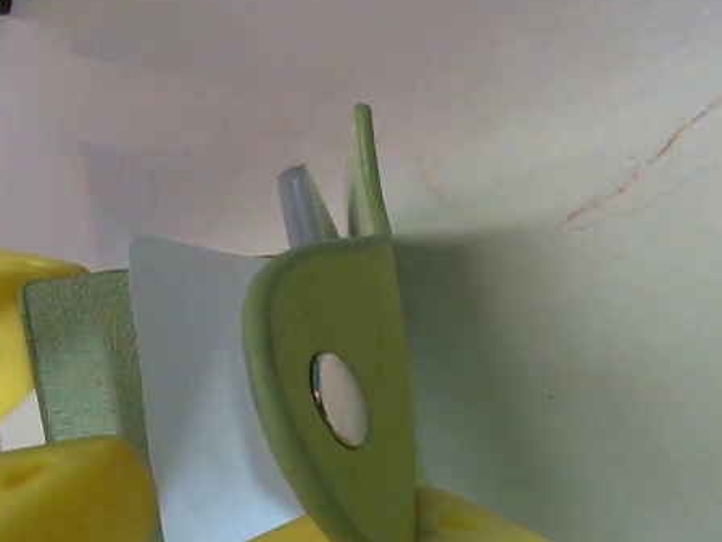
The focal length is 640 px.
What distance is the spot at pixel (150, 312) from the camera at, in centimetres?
12.9 centimetres
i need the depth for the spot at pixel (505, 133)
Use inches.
5.3 inches
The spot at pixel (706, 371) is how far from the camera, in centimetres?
10.5 centimetres
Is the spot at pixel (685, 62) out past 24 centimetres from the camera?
No
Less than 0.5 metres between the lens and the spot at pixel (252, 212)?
Yes
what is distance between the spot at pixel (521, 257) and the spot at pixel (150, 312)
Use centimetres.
7.7 centimetres
